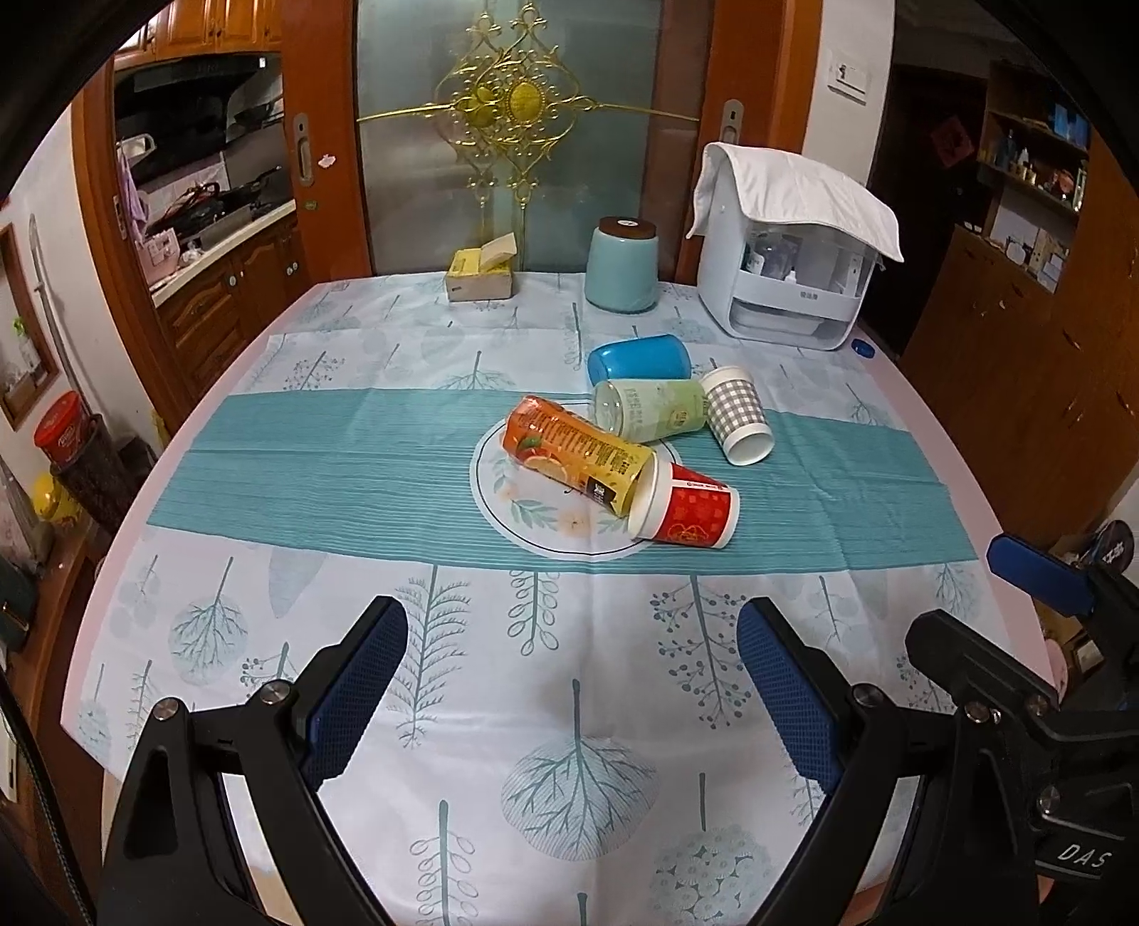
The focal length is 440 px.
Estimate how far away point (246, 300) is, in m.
1.28
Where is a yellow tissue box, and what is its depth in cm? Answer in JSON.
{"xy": [481, 275], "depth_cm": 62.0}
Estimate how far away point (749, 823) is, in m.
0.21
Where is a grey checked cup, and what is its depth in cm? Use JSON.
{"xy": [737, 424], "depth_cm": 40.1}
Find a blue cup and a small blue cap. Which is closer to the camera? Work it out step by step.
Blue cup: at (641, 358), depth ~ 46.0 cm
Small blue cap: at (863, 350), depth ~ 65.0 cm
Comparison: 46.0 < 65.0
Closer to the camera: blue cup
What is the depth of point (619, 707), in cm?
27.2
